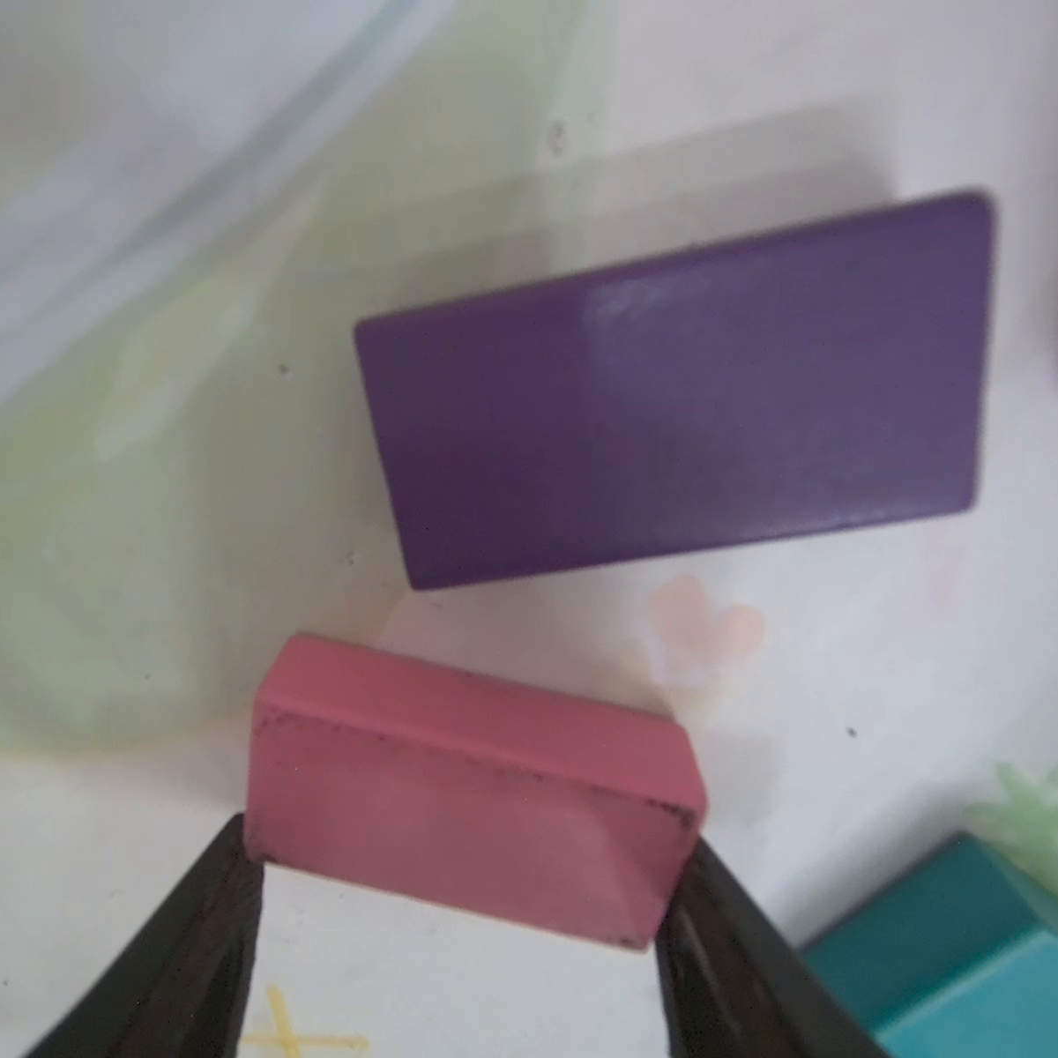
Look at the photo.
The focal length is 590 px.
- distance from the purple block near [740, 391] to the pink block near [440, 784] in cm? Tell me briefly.
- ~5.6 cm
- Which is more close to camera, the teal block near [969, 967] or the purple block near [740, 391]? Tell me briefly.
- Closer: the purple block
- Estimate the camera's range to the pink block near [440, 784]. (in cm) Tell me briefly.
- That's 7.5 cm.
- Length of the pink block near [440, 784] (longest side) in cm? Tell me briefly.
- Roughly 5.8 cm at its longest.
